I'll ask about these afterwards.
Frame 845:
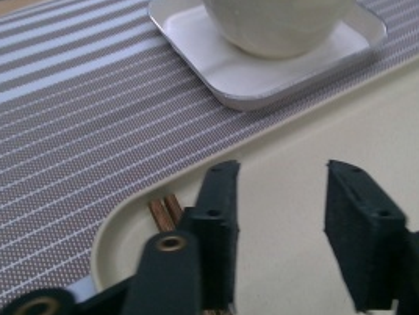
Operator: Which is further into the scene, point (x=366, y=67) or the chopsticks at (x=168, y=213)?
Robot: point (x=366, y=67)
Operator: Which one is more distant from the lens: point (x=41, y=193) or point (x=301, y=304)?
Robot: point (x=41, y=193)
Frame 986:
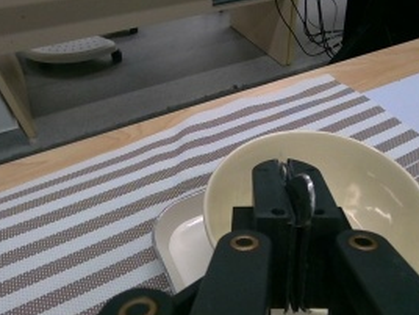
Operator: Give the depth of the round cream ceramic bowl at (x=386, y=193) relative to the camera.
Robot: 0.195m
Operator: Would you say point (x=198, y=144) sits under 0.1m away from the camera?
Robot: nope
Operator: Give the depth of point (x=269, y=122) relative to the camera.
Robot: 0.337m
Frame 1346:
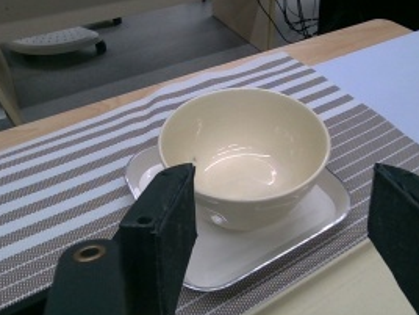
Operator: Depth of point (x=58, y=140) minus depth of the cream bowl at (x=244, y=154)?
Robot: 0.068m
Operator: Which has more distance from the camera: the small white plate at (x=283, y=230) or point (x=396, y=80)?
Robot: point (x=396, y=80)
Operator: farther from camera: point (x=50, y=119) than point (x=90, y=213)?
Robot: yep
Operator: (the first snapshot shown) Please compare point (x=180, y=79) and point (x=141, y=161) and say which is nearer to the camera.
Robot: point (x=141, y=161)
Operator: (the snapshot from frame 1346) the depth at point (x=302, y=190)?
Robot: 0.209m
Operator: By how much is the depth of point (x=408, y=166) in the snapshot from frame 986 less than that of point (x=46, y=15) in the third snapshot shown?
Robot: 0.949m
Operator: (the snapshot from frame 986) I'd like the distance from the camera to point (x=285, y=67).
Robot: 1.630m
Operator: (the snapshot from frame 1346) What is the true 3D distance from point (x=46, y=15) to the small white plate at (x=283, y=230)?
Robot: 1.267m
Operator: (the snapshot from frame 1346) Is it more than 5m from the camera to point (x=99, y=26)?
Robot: nope
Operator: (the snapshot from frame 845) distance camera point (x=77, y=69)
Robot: 0.271m
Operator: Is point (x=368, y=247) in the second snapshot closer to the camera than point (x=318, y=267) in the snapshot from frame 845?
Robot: yep
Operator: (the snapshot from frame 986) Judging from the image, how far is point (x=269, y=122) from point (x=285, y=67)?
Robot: 1.387m
